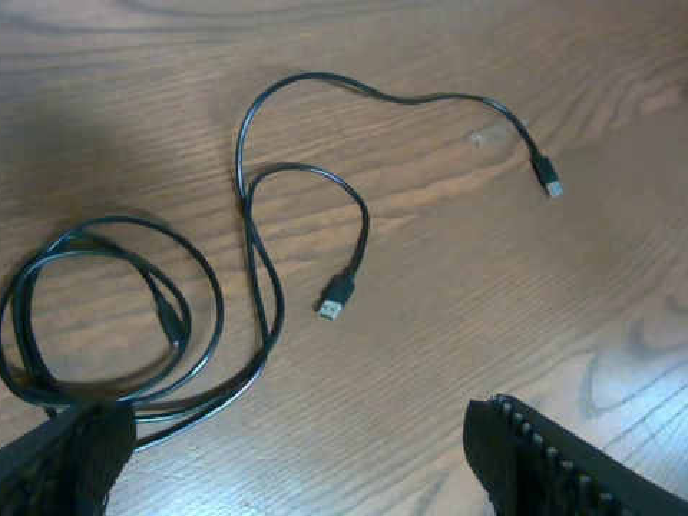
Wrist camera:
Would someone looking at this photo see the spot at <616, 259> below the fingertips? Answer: no
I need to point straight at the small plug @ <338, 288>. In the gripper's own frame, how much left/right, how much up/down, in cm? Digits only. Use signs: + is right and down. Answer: +2.6, +9.5
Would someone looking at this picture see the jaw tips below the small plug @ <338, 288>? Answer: yes
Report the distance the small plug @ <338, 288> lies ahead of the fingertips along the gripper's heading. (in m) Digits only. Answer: 0.220
